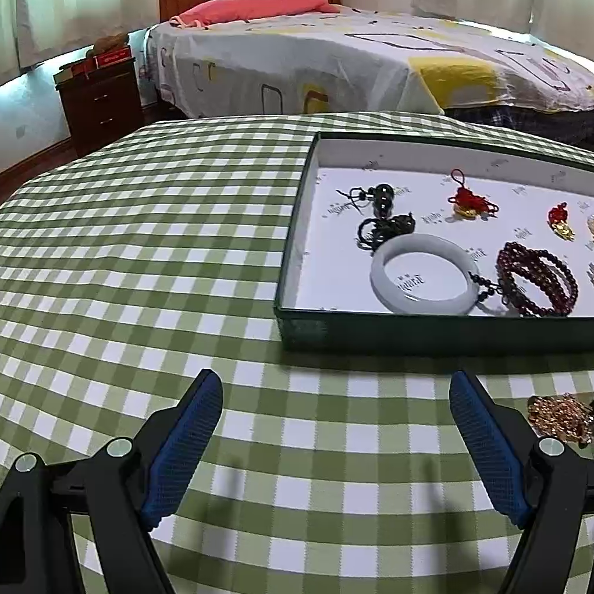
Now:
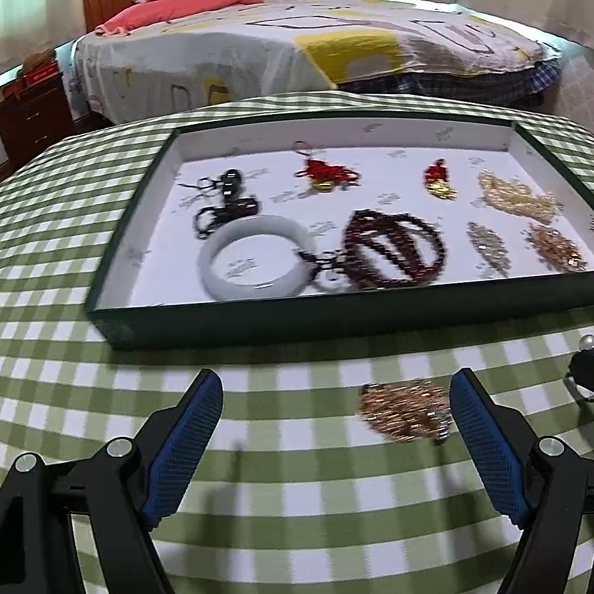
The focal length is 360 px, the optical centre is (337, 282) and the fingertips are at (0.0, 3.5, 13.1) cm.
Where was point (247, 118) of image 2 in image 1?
[390, 135]
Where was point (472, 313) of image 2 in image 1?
out of view
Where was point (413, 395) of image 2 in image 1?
[570, 406]
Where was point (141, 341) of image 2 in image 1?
[323, 344]
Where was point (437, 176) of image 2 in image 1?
[560, 218]
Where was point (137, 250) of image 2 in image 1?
[299, 251]
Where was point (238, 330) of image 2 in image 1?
[414, 341]
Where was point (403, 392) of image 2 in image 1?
[563, 403]
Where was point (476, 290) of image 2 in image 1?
out of view
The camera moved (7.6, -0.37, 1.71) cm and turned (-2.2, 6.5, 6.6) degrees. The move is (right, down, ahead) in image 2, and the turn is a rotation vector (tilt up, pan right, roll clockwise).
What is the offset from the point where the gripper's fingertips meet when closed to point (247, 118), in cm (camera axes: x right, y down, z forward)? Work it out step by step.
Same point in image 1: (390, 135)
Lens distortion: too large to triangulate
Depth by eye ≈ 28.5 cm
Right of the camera ≈ -7.9 cm
Down from the camera ≈ -14.4 cm
Offset = (right, down, depth) - fingertips = (-7.9, -14.4, 28.5) - (0.0, 3.5, 13.1) = (-7.9, -17.9, 15.4) cm
Between the fingers? no
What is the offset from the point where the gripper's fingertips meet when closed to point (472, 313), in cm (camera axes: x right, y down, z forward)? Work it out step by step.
Same point in image 1: out of view, so can't triangulate
Depth by eye ≈ 17.4 cm
Right of the camera ≈ 6.9 cm
Down from the camera ≈ 1.6 cm
Offset = (right, down, depth) - fingertips = (6.9, 1.6, 17.4) - (0.0, 3.5, 13.1) = (6.9, -1.9, 4.3) cm
Between the fingers? no
